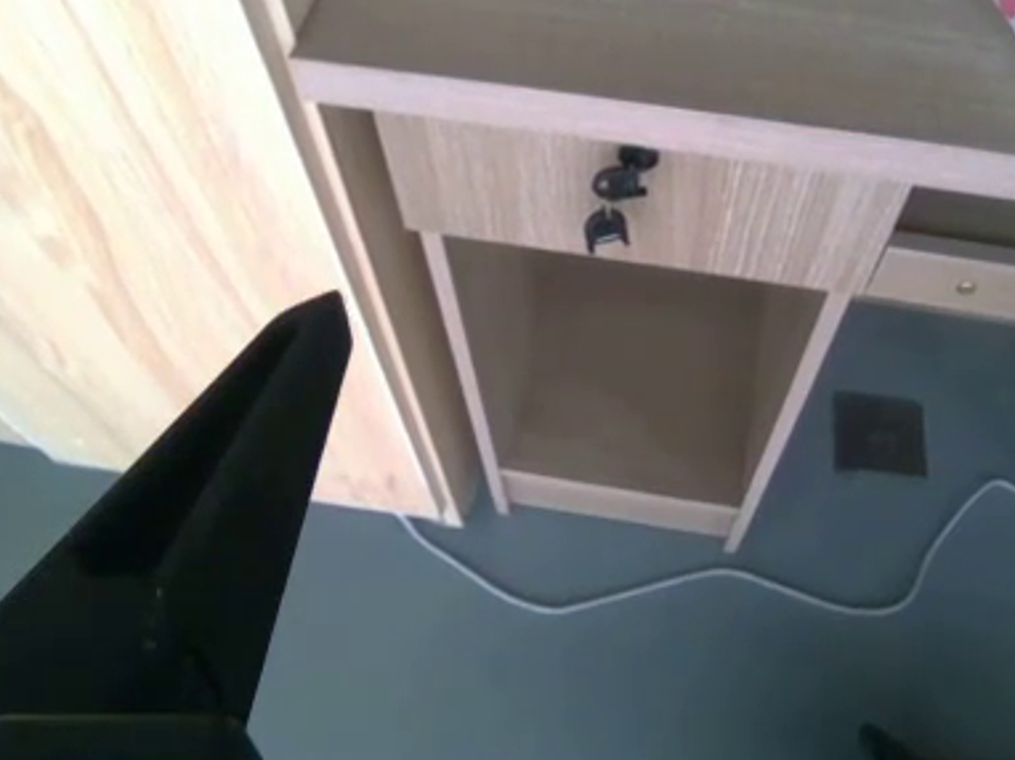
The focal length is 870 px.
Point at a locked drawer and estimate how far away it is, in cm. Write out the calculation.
Location: (742, 219)
Opposite edges: (392, 172), (887, 239)
Span in the image = √((887 - 392)² + (239 - 172)²) = 500 px
True span ≈ 28.7 cm
Distance from the camera = focal length × true span / span in the image = 870 × 28.7 / 500 = 49.9 cm
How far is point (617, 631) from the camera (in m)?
1.00
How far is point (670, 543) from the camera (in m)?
1.05
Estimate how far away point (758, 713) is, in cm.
96.1
